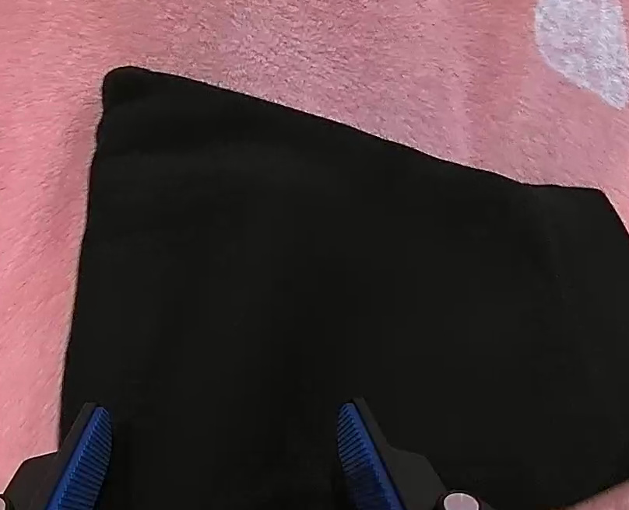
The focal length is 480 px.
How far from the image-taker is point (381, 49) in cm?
25.8

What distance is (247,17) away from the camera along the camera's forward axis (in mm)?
233

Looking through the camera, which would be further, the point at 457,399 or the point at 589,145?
the point at 589,145

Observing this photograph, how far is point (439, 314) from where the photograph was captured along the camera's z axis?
8.13 inches

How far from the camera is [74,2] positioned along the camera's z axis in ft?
0.68

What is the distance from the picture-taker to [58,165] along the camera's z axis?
206mm

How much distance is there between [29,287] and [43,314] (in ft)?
0.05

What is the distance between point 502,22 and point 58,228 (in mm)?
297

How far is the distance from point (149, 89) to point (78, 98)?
1.47 inches

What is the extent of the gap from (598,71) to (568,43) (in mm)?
34

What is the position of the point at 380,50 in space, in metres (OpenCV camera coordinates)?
(0.041, -0.116, 0.257)

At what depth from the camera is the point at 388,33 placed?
0.849 ft

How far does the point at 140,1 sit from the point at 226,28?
4.8cm

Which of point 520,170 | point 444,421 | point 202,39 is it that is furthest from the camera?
point 520,170

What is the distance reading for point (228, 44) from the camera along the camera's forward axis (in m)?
0.23

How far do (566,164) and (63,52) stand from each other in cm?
31.4

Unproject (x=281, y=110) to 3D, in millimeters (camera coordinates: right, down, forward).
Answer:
(-14, -70, 228)

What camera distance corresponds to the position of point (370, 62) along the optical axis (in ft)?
0.84

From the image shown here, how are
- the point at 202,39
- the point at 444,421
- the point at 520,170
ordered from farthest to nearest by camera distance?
the point at 520,170 → the point at 202,39 → the point at 444,421

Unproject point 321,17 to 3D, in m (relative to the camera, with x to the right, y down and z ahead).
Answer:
(0.009, -0.131, 0.246)

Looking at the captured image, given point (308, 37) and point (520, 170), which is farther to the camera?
point (520, 170)

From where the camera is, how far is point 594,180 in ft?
1.00

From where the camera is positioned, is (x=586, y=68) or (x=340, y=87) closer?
(x=340, y=87)
